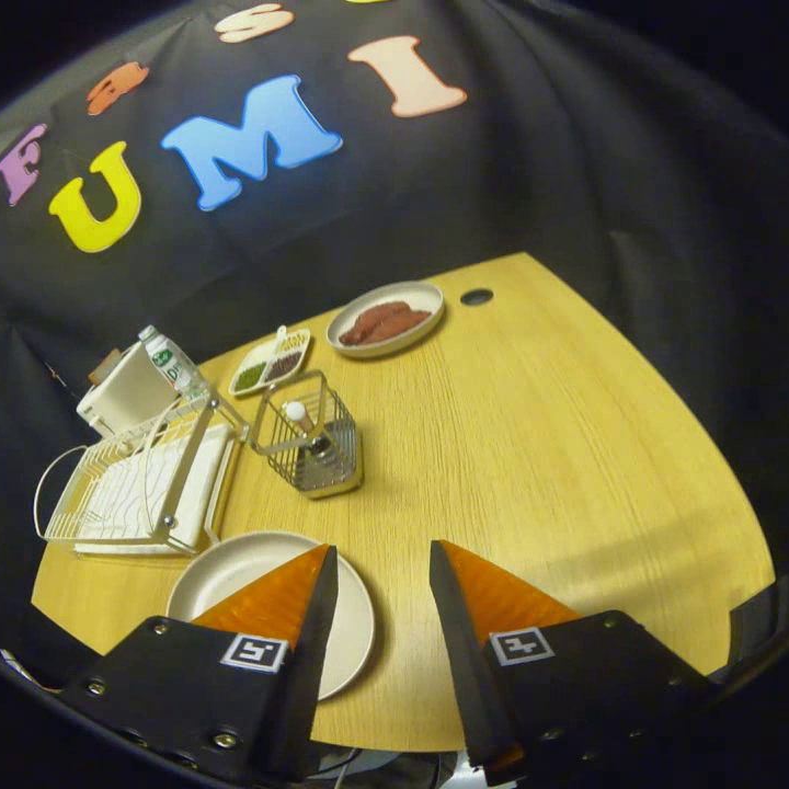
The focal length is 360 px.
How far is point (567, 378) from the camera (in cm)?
34.3
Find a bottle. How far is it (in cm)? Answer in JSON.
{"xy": [172, 363], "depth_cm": 56.8}
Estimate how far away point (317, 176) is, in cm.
56.7
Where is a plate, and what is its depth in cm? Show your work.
Pixel: (421, 294)
Endpoints: (328, 339), (442, 301)
Apparent size = √((442 − 328)² + (339 − 301)²) = 120 px
True size ≈ 20.4 cm
Depth = focal length × true size / apparent size = 360 × 20.4 / 120 = 61.2 cm
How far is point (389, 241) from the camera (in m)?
0.675
